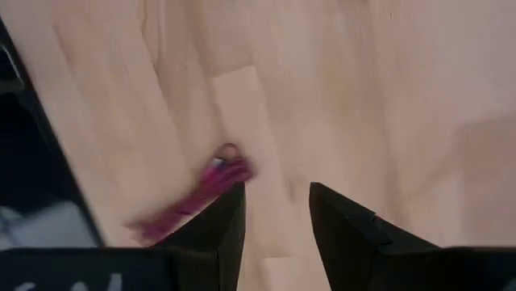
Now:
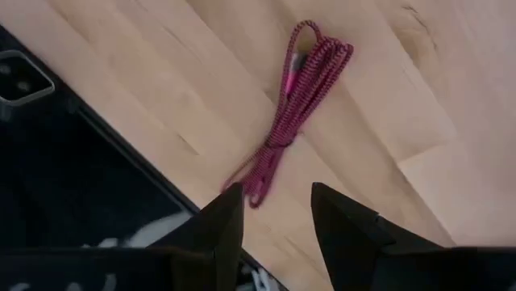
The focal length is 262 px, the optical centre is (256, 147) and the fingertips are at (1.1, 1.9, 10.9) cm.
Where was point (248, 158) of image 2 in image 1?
[158, 212]
